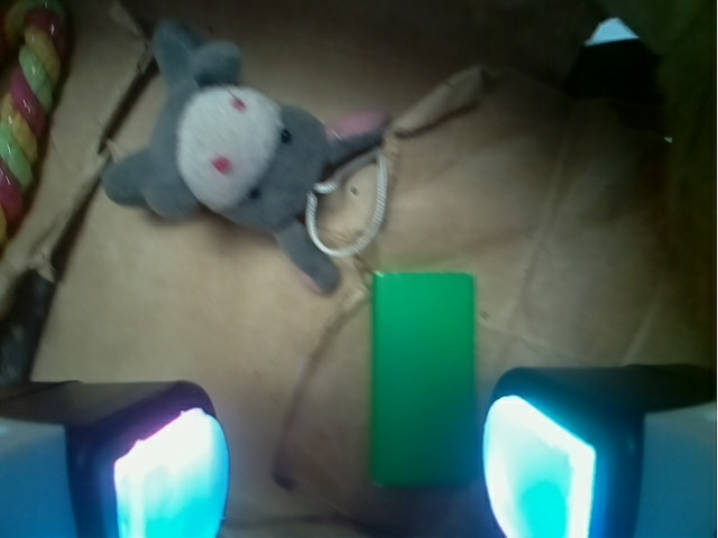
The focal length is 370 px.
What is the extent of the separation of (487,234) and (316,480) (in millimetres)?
95

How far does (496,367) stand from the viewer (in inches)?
4.43

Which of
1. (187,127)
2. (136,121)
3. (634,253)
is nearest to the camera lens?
(187,127)

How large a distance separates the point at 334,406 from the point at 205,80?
0.102 metres

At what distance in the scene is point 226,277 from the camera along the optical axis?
0.128 metres

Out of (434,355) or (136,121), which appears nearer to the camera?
(434,355)

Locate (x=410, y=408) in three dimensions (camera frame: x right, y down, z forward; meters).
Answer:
(0.019, 0.038, 0.103)

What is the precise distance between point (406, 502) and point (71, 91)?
7.48 inches

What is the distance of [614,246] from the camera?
109mm

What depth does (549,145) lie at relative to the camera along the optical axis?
0.111m

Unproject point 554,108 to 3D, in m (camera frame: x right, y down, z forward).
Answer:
(0.066, -0.051, 0.110)

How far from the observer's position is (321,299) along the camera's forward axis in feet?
0.406

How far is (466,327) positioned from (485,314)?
0.045ft

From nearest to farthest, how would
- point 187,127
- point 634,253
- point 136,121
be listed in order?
point 187,127 < point 634,253 < point 136,121

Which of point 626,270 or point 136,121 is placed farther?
point 136,121

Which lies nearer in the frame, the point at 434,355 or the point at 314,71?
the point at 434,355

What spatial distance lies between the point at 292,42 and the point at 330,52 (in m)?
0.014

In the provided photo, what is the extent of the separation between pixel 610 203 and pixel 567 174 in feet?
0.053

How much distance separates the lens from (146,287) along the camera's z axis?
0.424 ft

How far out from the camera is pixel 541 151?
0.365 feet

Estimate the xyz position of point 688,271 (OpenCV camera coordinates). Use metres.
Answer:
(0.107, -0.001, 0.105)

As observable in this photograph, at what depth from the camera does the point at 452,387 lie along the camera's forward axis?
10.3cm

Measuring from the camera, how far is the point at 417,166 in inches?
4.45
